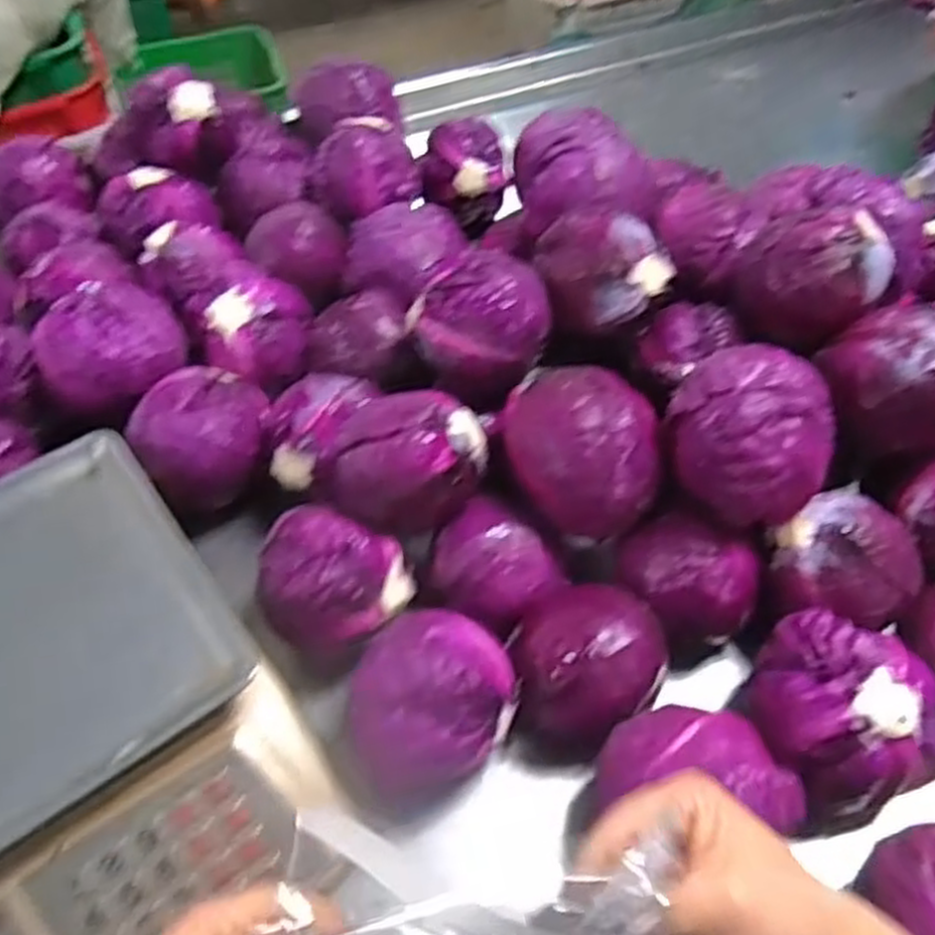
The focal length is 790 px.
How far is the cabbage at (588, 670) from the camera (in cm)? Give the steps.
Opposite edges: (582, 584), (582, 757)
Physical span ≈ 11.4 cm
Apparent span = 757 − 584 = 173 px
Distance from the camera = focal length × physical span ÷ apparent span = 790 × 11.4 ÷ 173 = 52.1 cm
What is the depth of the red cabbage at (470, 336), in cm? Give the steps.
Opposite edges: (432, 373), (535, 270)
Physical span ≈ 10.6 cm
Apparent span = √((535 − 432)² + (373 − 270)²) = 146 px
Distance from the camera = focal length × physical span ÷ apparent span = 790 × 10.6 ÷ 146 = 57.4 cm
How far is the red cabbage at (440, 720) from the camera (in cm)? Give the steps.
Opposite edges: (425, 609), (425, 803)
Physical span ≈ 12.3 cm
Apparent span = 803 − 609 = 194 px
Distance from the camera = focal length × physical span ÷ apparent span = 790 × 12.3 ÷ 194 = 50.1 cm
